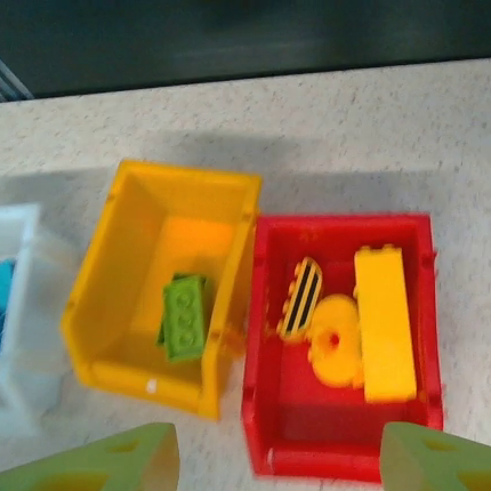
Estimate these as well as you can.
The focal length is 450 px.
Considering the green brick at (185, 318) and the red bin at (328, 456), which is closer to the gripper's fingertip position?
Answer: red bin
If you compare how far the yellow bin at (135, 383) and the plain yellow bar are from the gripper's fingertips, which one is closer?
Answer: plain yellow bar
